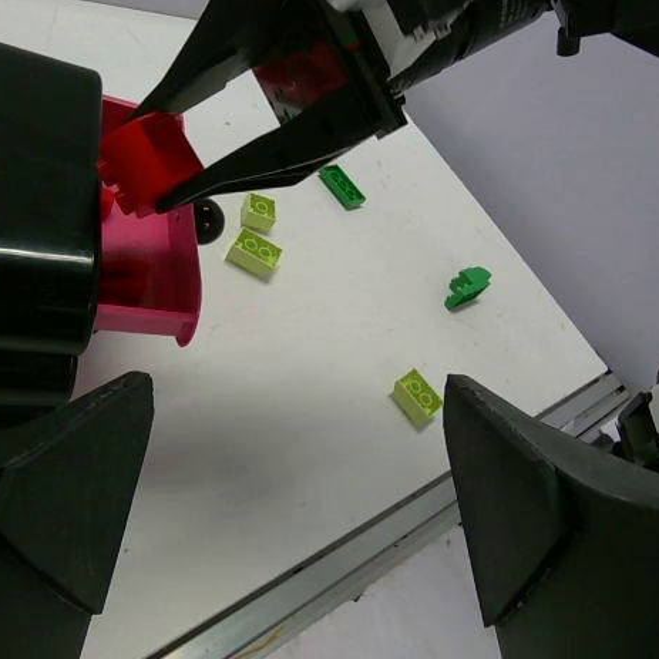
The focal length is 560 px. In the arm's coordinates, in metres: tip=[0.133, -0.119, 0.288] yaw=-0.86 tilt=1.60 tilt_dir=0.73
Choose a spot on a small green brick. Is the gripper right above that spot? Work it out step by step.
Small green brick: at (419, 402)
Going straight down, the gripper lands at: (86, 615)
Gap right in the image ≈ 0.253 m
Gap up in the image ≈ 0.215 m
Image right, in the arm's axes = (cos(yaw), sin(yaw)) = (cos(-0.86), sin(-0.86)) = (0.652, -0.758)
Image up, in the arm's axes = (-sin(yaw), cos(yaw)) = (0.758, 0.652)
Move = gap right × image right + gap up × image up = 0.253 × (0.652, -0.758) + 0.215 × (0.758, 0.652) = (0.328, -0.052) m
Goal = tip + move = (0.133, -0.119) + (0.328, -0.052) = (0.461, -0.171) m
Distance to move = √(0.328² + (-0.052)²) = 0.332 m
Lined up (within 0.02 m)? 0.332 ≥ 0.02, so no
